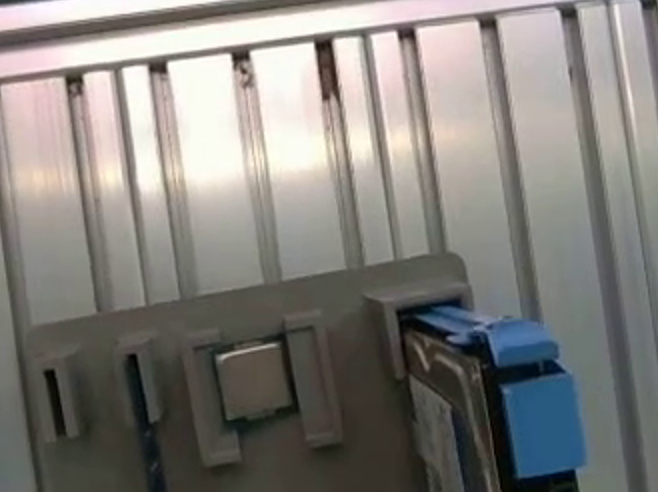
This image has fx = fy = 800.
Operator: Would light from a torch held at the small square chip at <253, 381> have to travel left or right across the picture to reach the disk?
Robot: right
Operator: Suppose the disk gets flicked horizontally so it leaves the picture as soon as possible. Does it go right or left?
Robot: right
